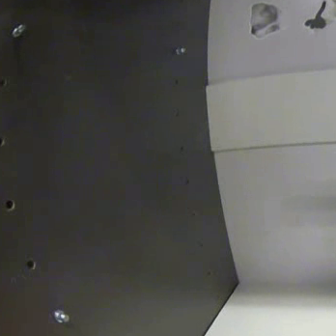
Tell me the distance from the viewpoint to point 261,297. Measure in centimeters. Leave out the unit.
27.9
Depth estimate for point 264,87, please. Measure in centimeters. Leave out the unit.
27.0
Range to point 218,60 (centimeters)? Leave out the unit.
29.4
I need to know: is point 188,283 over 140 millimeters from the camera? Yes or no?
Yes.
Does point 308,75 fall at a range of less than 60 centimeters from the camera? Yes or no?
Yes.
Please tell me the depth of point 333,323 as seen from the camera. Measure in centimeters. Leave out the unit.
20.2
